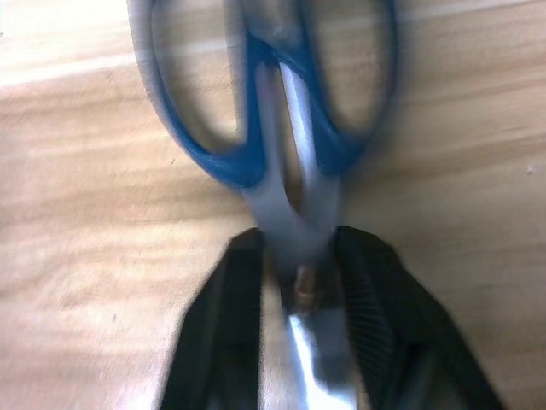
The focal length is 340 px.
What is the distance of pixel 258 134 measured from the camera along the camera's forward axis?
0.098m

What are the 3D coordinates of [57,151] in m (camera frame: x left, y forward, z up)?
(0.071, 0.110, 0.018)

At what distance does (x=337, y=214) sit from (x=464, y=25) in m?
0.073

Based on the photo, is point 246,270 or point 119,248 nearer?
point 246,270

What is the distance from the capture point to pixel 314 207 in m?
0.095

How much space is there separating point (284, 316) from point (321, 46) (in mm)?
82

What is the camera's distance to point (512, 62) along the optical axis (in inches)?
4.05

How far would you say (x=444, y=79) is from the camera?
4.09 inches

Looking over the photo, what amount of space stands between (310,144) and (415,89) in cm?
3.9

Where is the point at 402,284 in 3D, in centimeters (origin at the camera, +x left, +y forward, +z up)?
(-2.7, 7.0, -1.6)

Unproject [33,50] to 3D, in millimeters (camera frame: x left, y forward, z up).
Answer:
(80, 111, 52)

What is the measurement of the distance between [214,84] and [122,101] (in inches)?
1.26

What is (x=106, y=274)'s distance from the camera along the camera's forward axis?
4.25 inches

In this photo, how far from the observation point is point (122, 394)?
104 millimetres

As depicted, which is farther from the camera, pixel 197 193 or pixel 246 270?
pixel 197 193

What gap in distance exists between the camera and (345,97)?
0.340ft

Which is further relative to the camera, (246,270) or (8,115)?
(8,115)

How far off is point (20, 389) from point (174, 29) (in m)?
0.124

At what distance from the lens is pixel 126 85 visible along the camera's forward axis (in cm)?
11.0

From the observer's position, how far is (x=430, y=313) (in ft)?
0.218

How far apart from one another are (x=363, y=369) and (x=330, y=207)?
0.041 metres
